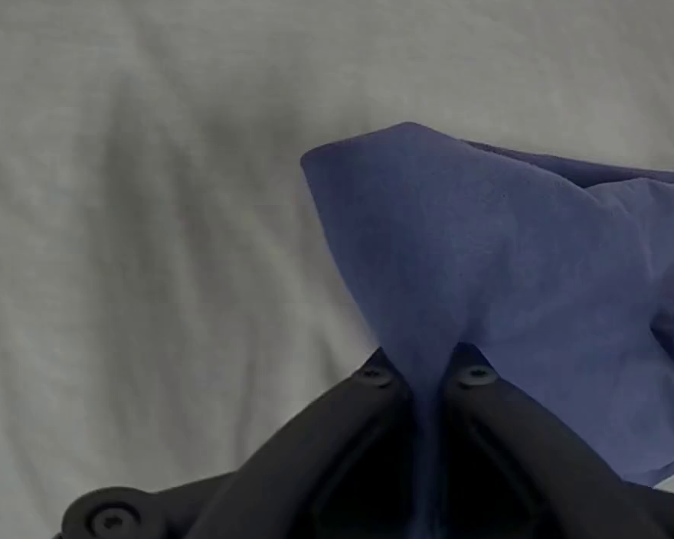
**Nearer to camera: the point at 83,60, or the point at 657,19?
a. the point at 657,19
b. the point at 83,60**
b.

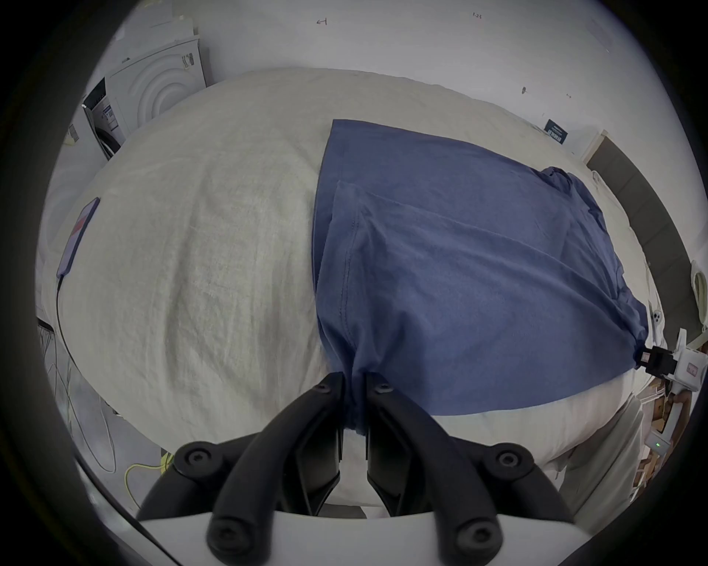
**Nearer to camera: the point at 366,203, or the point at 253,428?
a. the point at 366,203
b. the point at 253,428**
b.

